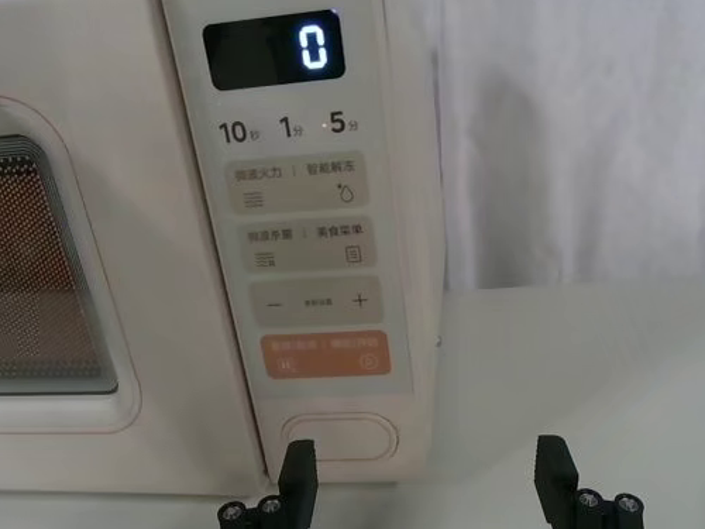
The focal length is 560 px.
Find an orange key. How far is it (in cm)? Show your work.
Location: (323, 353)
Endpoints: (264, 358), (388, 352)
Size in the image = sqrt((388 - 264)**2 + (358 - 352)**2) = 124 px
Actual size ~ 5.8 cm
Distance from the camera = focal length * actual size / size in the image = 560 * 5.8 / 124 = 26.2 cm
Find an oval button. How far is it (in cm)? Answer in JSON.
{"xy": [337, 436], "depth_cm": 26.9}
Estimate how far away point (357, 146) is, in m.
0.22
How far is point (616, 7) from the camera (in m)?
0.50
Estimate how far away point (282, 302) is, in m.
0.24
